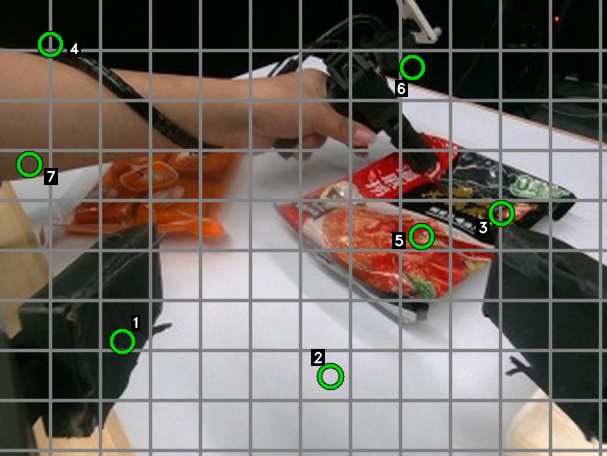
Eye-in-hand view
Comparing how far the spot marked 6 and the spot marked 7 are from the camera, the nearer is the spot marked 7.
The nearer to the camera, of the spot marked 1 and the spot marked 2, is the spot marked 1.
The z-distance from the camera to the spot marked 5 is 11.7 in.
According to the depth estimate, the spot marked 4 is 40.8 in from the camera.
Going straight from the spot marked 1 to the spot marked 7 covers 11.1 in.
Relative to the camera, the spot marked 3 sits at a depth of 13.1 in.
